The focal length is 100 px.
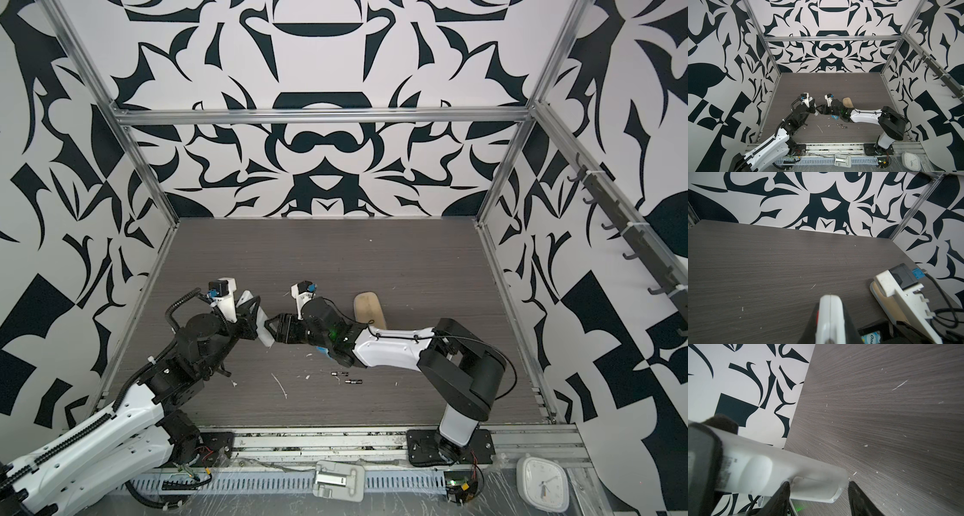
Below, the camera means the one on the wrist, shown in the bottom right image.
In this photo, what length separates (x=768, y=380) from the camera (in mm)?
474

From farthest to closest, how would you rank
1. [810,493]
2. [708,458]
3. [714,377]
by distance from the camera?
[714,377], [810,493], [708,458]

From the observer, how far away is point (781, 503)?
70 mm

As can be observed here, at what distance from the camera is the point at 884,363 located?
0.201 metres

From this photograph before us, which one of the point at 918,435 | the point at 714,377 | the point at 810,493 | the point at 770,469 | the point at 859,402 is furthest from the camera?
the point at 714,377

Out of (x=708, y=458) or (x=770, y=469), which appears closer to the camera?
(x=708, y=458)

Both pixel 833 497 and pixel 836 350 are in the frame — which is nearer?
pixel 833 497

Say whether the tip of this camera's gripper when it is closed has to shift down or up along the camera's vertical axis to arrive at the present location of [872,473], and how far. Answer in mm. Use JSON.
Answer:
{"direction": "down", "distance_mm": 21}

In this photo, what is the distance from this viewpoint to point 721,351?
0.366 metres

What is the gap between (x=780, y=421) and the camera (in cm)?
54.6

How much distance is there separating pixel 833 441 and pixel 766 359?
485 mm

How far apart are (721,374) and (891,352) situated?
0.567m

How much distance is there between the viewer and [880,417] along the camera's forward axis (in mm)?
183

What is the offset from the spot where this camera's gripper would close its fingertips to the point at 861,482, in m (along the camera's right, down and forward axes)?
(0.080, 0.040, 0.088)

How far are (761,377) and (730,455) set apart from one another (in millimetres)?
503

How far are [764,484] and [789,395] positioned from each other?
1.719ft

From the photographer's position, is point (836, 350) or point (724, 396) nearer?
point (836, 350)

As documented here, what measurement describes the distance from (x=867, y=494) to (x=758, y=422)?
52.7 cm

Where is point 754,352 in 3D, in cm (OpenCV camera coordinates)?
(-28.4, -32.4, 42.3)

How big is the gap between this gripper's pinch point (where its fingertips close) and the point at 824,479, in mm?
17

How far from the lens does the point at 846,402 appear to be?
255 millimetres

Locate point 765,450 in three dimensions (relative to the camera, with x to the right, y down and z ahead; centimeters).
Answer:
(-4.8, 1.6, 8.6)

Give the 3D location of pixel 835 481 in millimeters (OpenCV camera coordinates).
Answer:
(19, 57, 116)

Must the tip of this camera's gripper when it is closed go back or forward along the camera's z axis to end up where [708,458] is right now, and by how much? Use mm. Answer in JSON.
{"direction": "back", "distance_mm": 31}

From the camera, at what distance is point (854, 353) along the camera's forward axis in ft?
0.900

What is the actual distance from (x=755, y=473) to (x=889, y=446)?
0.190m

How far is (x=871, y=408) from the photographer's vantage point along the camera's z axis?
199 millimetres
